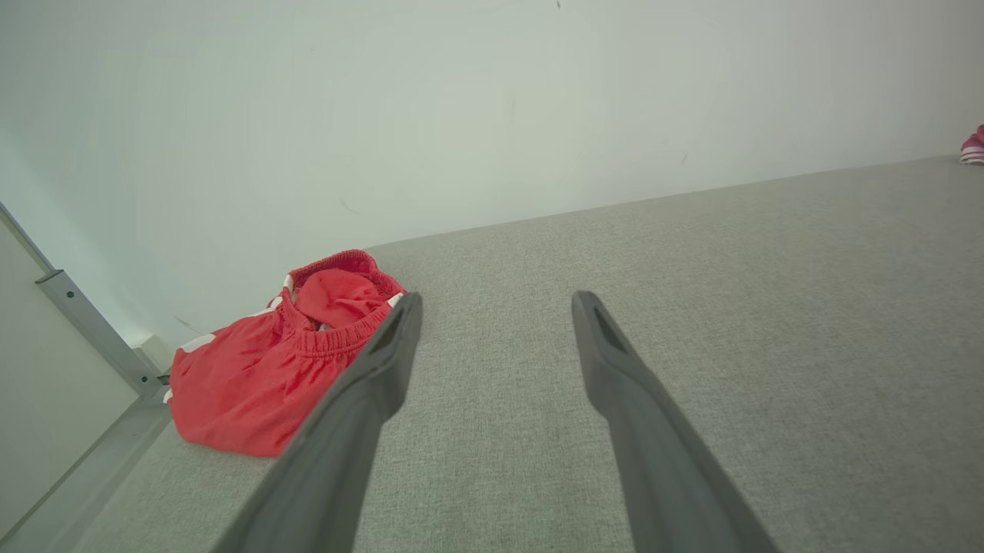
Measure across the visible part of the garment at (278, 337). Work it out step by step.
True size ≈ 20.9 cm
Opposite edges: (197, 442), (346, 251)
Size in the image = √((346 − 197)² + (442 − 251)²) = 242 px
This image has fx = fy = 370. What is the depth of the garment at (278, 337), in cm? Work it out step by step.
Distance = focal length × true size ÷ size in the image = 370 × 20.9 ÷ 242 = 32.0 cm
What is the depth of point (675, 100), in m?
0.56
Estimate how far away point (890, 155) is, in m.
0.58
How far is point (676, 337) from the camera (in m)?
0.25
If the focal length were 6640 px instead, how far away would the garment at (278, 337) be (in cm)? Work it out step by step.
Distance = focal length × true size ÷ size in the image = 6640 × 20.9 ÷ 242 = 573.5 cm
